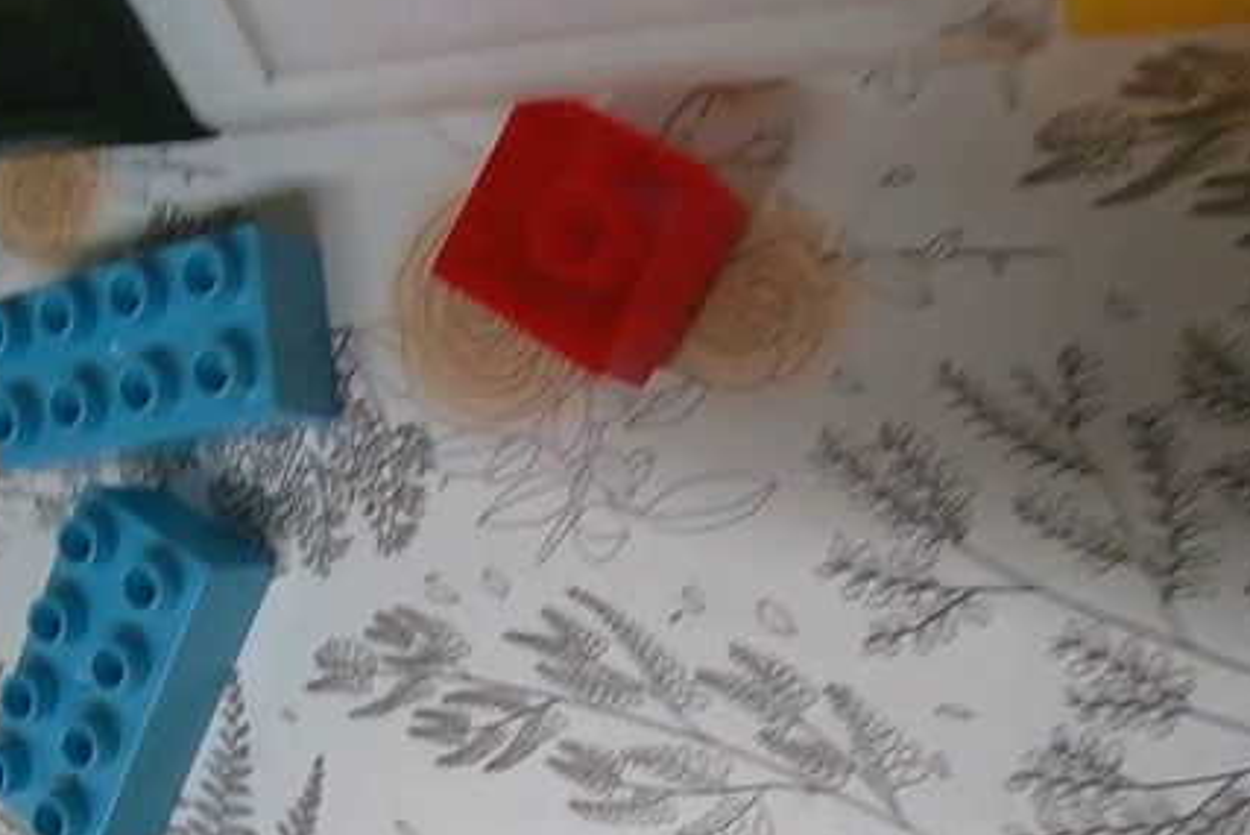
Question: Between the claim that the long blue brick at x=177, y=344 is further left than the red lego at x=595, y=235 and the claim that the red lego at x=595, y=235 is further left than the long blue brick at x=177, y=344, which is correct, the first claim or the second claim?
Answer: The first claim

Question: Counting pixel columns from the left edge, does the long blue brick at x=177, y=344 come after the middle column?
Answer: No

